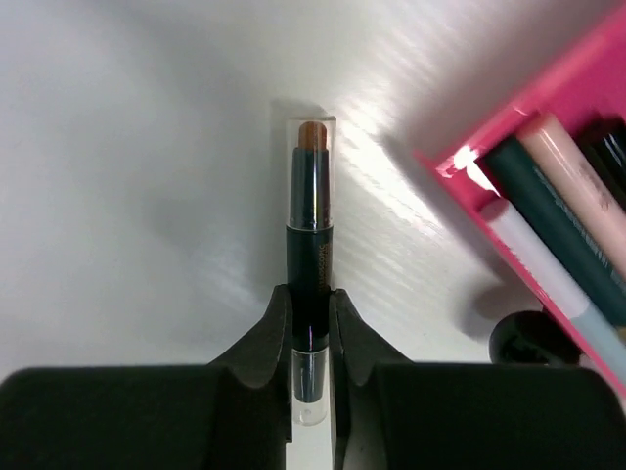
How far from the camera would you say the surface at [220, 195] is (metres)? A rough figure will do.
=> 0.14 metres
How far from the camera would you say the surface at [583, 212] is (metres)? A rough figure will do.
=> 0.13 metres
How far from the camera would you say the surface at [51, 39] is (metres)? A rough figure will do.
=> 0.12 metres
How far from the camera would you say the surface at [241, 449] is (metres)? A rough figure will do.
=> 0.05 metres
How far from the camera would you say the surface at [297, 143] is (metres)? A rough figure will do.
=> 0.12 metres
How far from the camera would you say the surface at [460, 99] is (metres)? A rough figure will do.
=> 0.14 metres
